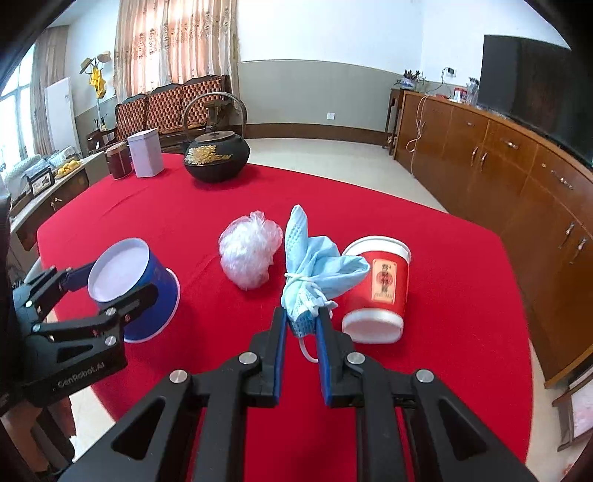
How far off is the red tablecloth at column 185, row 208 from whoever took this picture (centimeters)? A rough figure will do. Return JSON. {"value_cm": 37}
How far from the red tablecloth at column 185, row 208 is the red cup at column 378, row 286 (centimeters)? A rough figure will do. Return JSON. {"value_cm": 35}
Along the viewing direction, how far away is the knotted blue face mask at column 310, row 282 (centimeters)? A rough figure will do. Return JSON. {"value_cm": 13}
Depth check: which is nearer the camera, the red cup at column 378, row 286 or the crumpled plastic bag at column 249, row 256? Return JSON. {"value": "red cup"}
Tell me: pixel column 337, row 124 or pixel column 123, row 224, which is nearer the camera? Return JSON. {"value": "pixel column 123, row 224"}
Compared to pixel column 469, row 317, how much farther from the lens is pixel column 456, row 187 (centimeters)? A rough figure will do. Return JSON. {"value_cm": 98}
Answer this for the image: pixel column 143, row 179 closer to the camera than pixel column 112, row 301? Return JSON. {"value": false}
